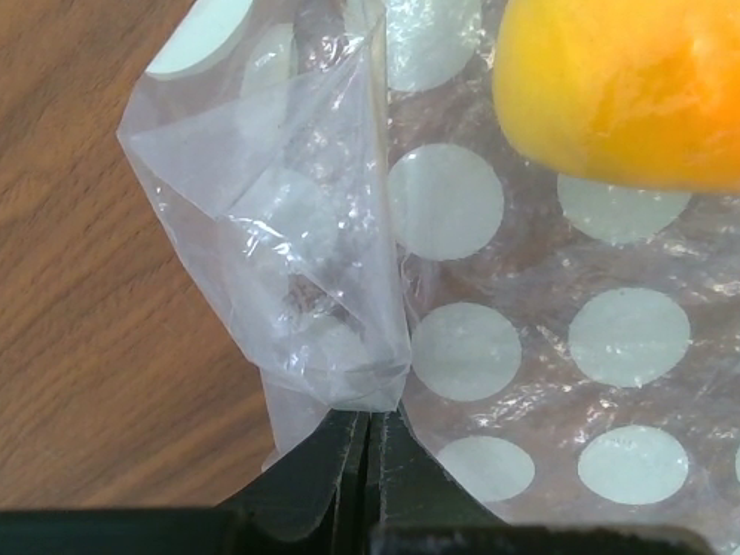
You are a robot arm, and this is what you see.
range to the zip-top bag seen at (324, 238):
6 in
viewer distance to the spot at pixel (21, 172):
7 in
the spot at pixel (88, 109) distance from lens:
6 in
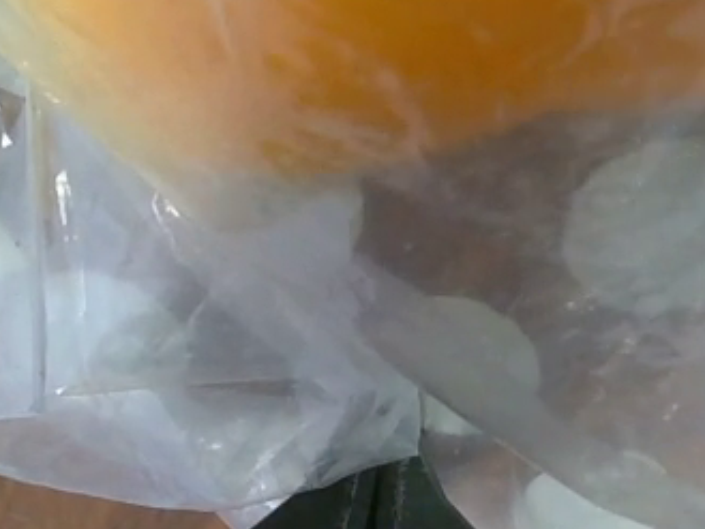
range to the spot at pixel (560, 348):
5 in
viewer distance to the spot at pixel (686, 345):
5 in
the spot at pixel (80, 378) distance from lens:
6 in
